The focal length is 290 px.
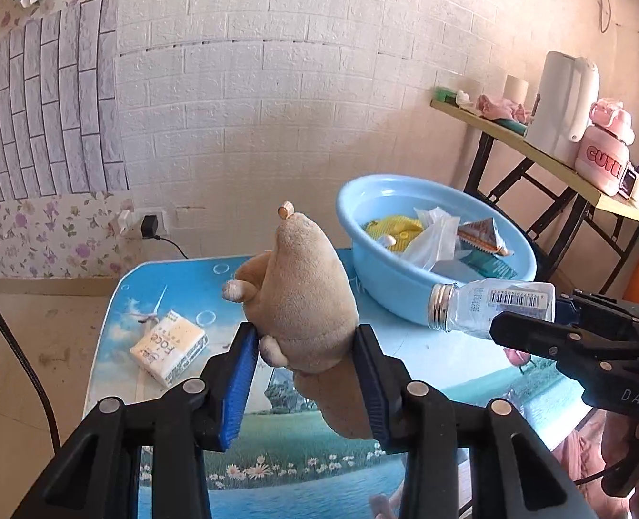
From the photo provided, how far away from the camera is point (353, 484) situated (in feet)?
0.562

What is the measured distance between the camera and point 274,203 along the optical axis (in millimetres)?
856

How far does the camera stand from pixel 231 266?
0.358 metres

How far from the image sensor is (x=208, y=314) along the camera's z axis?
0.955 ft

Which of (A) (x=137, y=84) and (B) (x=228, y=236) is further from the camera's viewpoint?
(B) (x=228, y=236)

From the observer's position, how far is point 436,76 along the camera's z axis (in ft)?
2.248

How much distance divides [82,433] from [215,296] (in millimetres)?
274

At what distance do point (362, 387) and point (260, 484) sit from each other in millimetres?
149

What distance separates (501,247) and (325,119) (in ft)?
2.024

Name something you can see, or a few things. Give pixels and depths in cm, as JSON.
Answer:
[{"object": "tissue pack", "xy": [169, 354], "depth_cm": 22.0}, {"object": "plush toy", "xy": [302, 299], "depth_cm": 10.5}, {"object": "table", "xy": [302, 499], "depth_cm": 15.8}]

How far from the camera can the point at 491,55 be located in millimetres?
644

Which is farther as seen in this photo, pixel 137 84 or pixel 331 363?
pixel 137 84

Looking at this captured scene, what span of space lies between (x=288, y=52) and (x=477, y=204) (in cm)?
56.5

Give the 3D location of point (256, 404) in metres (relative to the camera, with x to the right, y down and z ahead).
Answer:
(-0.052, 0.121, 0.220)

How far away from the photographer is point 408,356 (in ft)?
0.906

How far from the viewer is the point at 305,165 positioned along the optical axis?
0.800 meters

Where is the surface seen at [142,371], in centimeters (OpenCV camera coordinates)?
(-16.3, 10.6, 22.2)

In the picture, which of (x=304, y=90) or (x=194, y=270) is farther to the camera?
(x=304, y=90)
